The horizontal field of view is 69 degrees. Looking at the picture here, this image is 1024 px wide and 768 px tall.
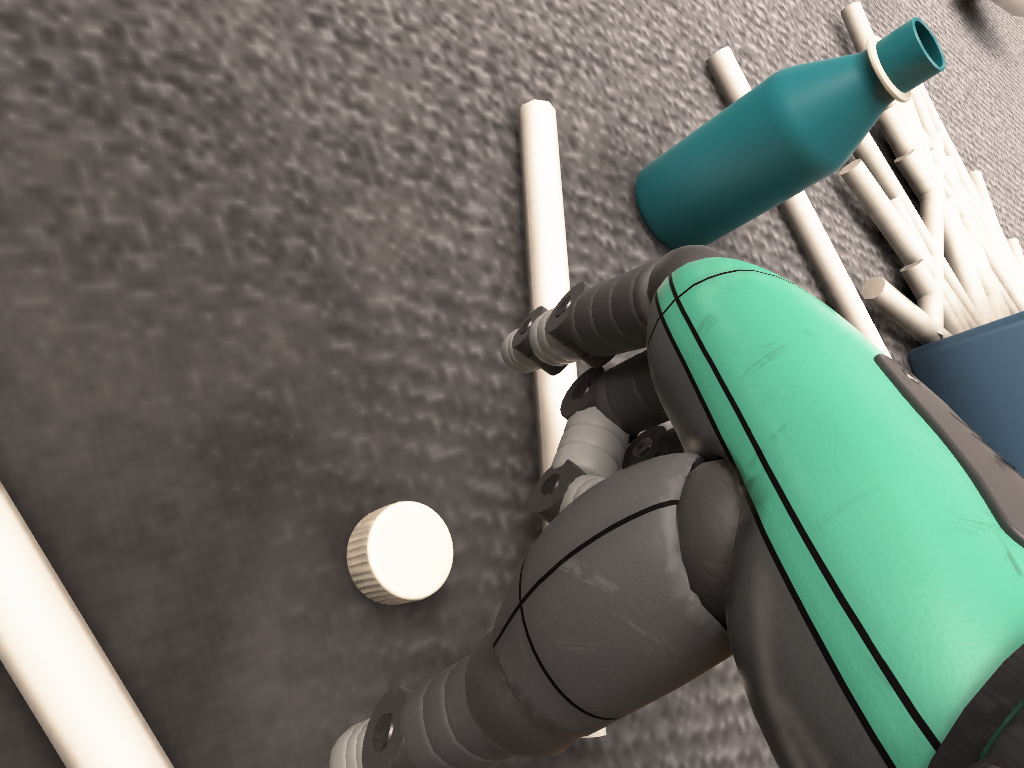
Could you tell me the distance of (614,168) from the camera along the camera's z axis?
0.353 metres

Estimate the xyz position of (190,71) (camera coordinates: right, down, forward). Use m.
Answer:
(-0.100, -0.097, 0.232)

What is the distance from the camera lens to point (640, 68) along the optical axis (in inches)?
15.57

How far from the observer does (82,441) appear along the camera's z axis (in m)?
0.182

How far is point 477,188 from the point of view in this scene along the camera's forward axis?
29.3cm

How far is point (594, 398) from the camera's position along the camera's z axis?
0.596 ft

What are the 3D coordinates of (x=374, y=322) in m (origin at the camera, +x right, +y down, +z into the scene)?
(-0.045, -0.020, 0.244)

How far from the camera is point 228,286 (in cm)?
21.7

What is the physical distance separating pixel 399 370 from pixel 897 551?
18.5cm

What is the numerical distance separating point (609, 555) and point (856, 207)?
0.488m

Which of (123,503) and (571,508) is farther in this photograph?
(123,503)

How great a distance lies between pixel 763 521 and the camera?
87 mm

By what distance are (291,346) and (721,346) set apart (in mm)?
149

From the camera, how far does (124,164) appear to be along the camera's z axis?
21.0 centimetres

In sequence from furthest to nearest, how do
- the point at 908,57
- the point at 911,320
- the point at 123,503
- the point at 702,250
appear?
the point at 911,320, the point at 908,57, the point at 123,503, the point at 702,250

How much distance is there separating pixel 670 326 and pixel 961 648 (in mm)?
66

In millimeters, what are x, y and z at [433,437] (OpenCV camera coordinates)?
(-26, 17, 244)

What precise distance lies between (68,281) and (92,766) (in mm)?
115

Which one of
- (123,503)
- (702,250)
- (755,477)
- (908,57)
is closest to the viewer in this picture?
(755,477)

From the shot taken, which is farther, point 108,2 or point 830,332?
point 108,2

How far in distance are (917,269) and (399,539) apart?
42.8 cm

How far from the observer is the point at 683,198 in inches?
13.05

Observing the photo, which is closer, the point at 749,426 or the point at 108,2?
the point at 749,426
